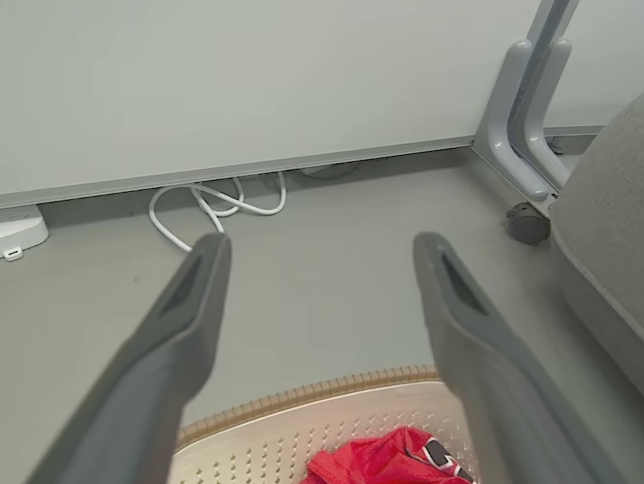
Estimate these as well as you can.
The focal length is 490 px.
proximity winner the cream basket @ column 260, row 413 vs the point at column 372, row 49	the cream basket @ column 260, row 413
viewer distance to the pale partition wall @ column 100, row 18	47.0 cm
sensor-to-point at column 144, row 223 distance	67.5 cm
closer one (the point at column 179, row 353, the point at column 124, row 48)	the point at column 179, row 353
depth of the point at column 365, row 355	57.1 cm
